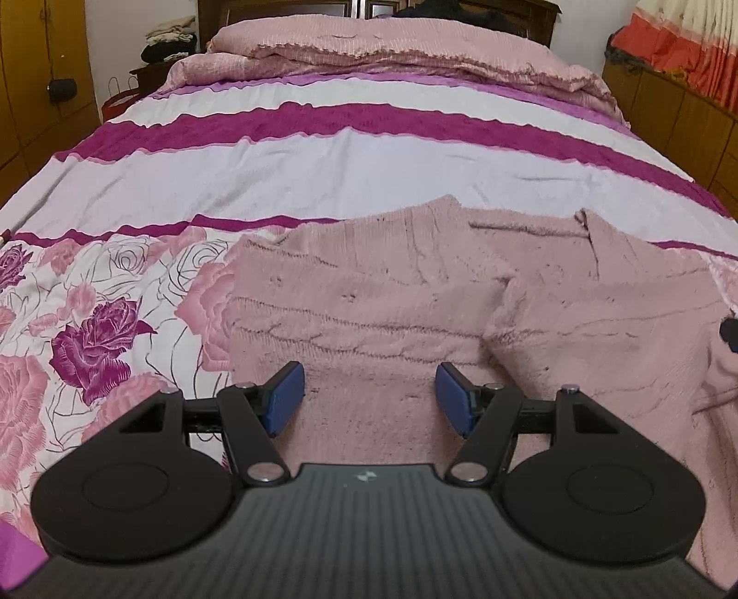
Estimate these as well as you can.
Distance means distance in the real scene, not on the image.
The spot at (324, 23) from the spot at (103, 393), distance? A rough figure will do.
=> 140 centimeters
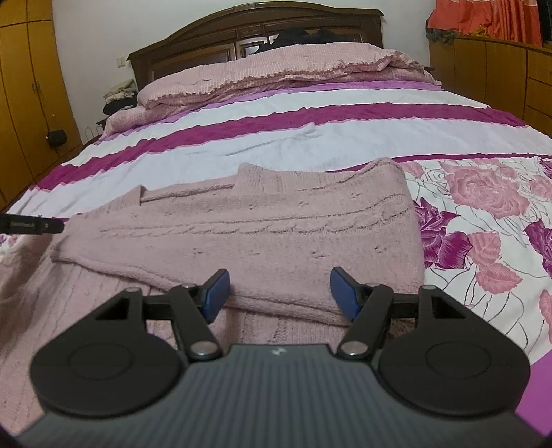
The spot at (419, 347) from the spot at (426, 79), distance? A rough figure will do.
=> 130 centimeters
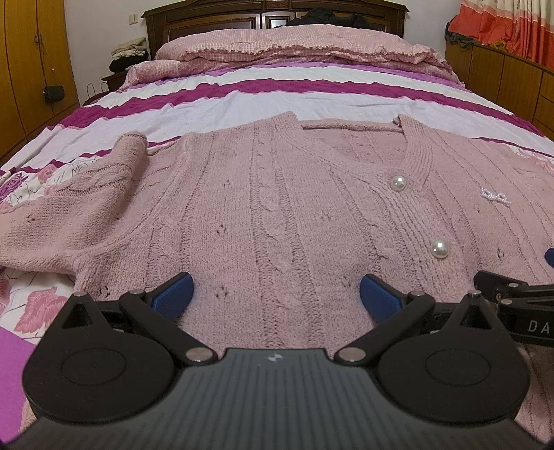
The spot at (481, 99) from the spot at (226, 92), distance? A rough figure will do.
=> 97 centimeters
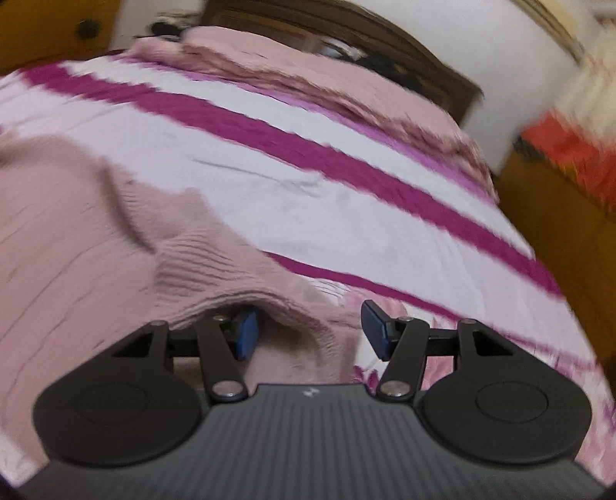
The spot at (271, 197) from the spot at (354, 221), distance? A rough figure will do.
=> 10 centimeters
